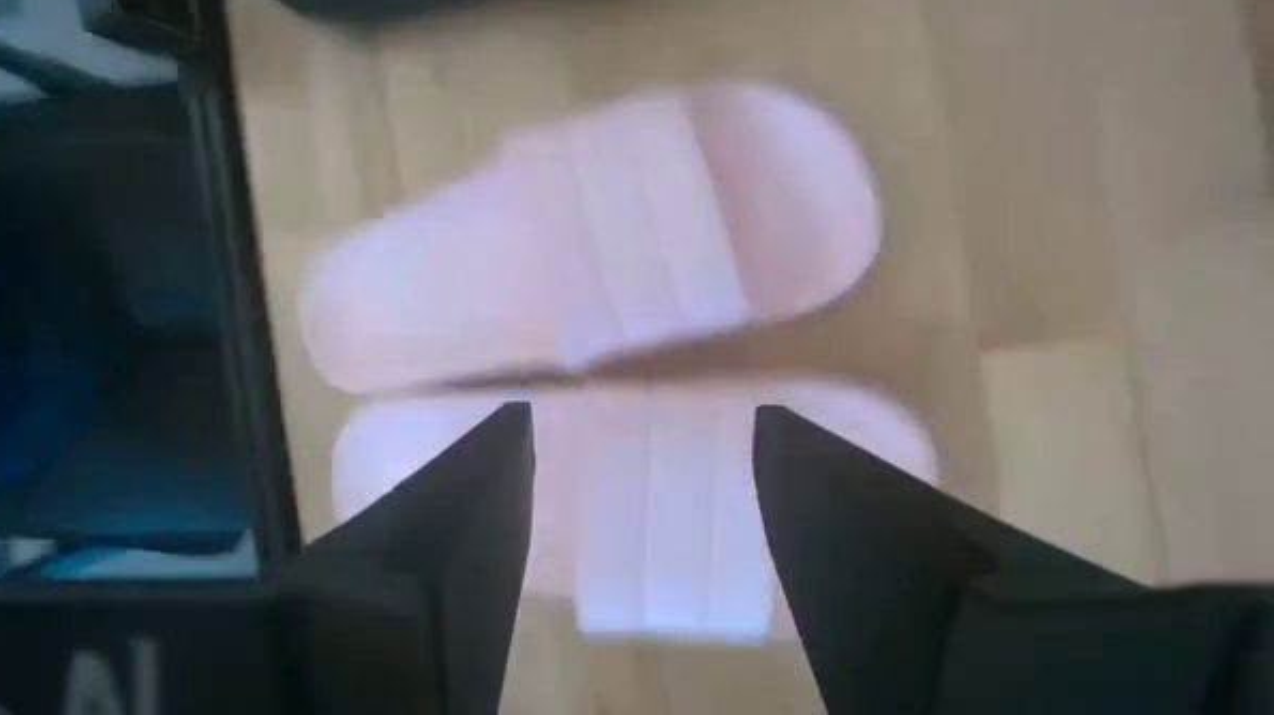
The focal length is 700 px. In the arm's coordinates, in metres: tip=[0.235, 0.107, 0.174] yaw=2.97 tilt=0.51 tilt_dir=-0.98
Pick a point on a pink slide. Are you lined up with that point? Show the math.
Pink slide: pixel (662, 223)
Where the gripper would land: (785, 375)
Error right in the image ≈ -0.052 m
Error up in the image ≈ 0.065 m
Image right, in the arm's axes = (cos(yaw), sin(yaw)) = (cos(2.97), sin(2.97)) = (-0.985, 0.171)
Image up, in the arm's axes = (-sin(yaw), cos(yaw)) = (-0.171, -0.985)
Move = error right · image right + error up · image up = -0.052 · (-0.985, 0.171) + 0.065 · (-0.171, -0.985) = (0.040, -0.073) m
Goal = tip + move = (0.235, 0.107) + (0.040, -0.073) = (0.275, 0.034) m
Distance to move = √(0.040² + (-0.073)²) = 0.083 m
Lined up (within 0.02 m)? 0.083 ≥ 0.02, so no
